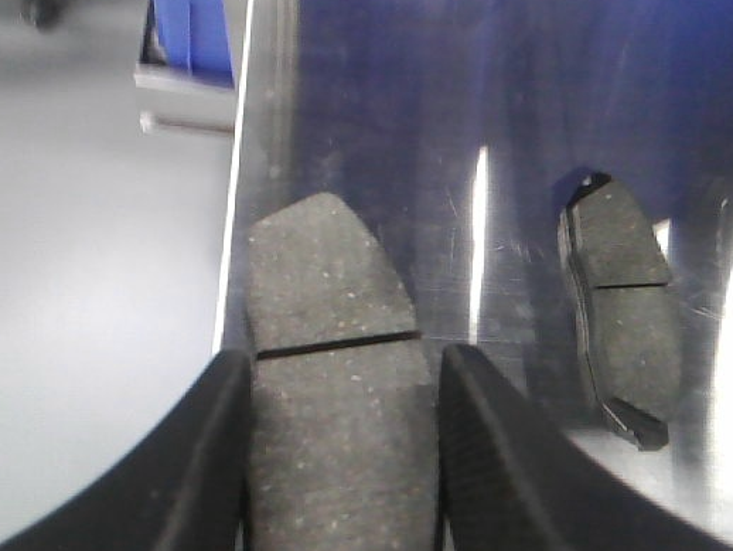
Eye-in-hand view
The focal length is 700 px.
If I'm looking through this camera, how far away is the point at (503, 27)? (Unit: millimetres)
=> Relative to the camera, the point at (503, 27) sits at a depth of 344mm.
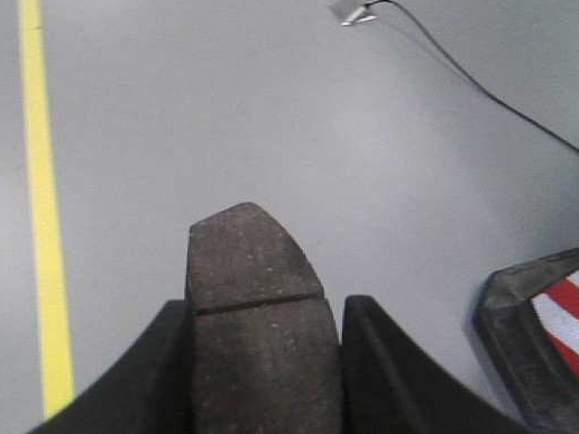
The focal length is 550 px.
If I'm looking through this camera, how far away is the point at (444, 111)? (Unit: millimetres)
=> Relative to the camera, the point at (444, 111) sits at a depth of 1513mm.
